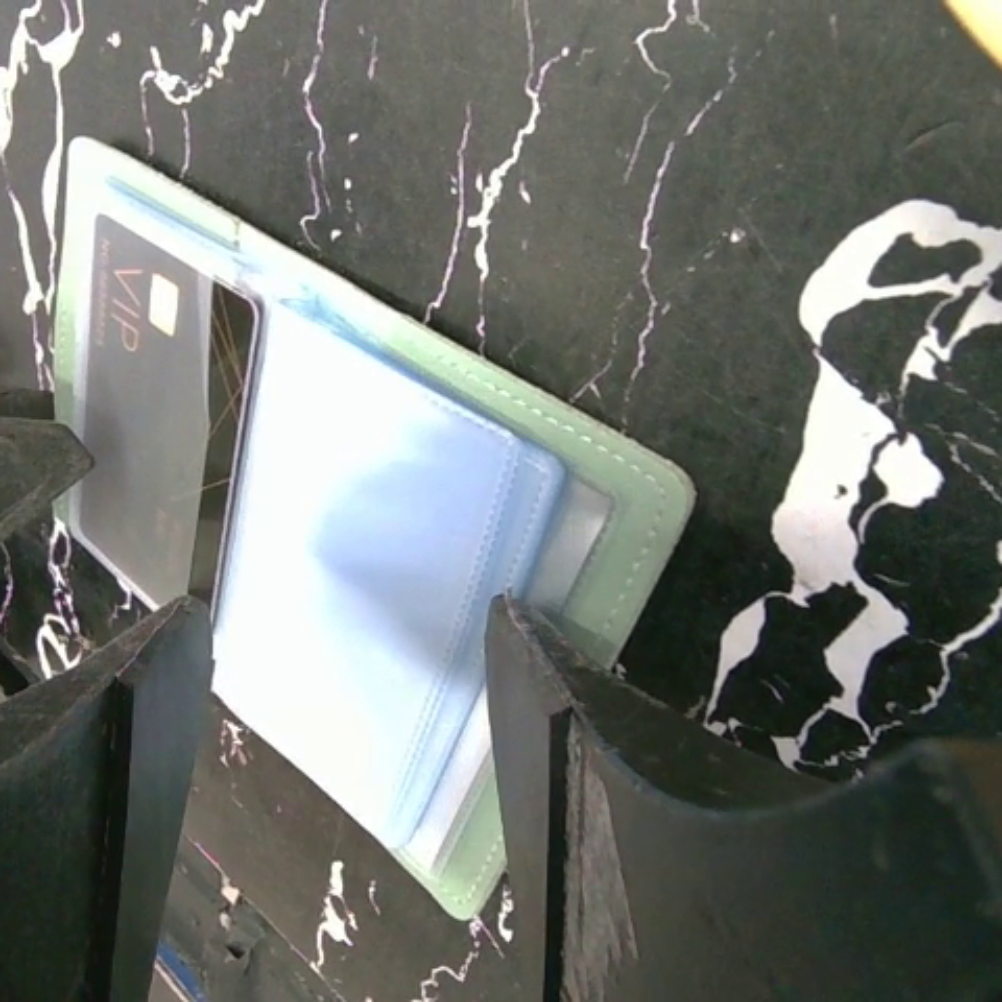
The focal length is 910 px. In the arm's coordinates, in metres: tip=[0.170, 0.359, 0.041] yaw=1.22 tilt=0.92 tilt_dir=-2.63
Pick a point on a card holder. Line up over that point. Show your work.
Card holder: at (397, 495)
Where the gripper would land: (423, 582)
Offset right in the image ≈ -0.007 m
Offset up in the image ≈ 0.016 m
Image right, in the arm's axes = (cos(yaw), sin(yaw)) = (cos(1.22), sin(1.22)) = (0.344, 0.939)
Image up, in the arm's axes = (-sin(yaw), cos(yaw)) = (-0.939, 0.344)
Move = offset right × image right + offset up × image up = -0.007 × (0.344, 0.939) + 0.016 × (-0.939, 0.344) = (-0.017, -0.001) m
Target = tip + move = (0.170, 0.359) + (-0.017, -0.001) = (0.153, 0.358) m
Distance to move = √((-0.017)² + (-0.001)²) = 0.017 m
Already lined up (within 0.02 m)? 0.017 < 0.02, so yes
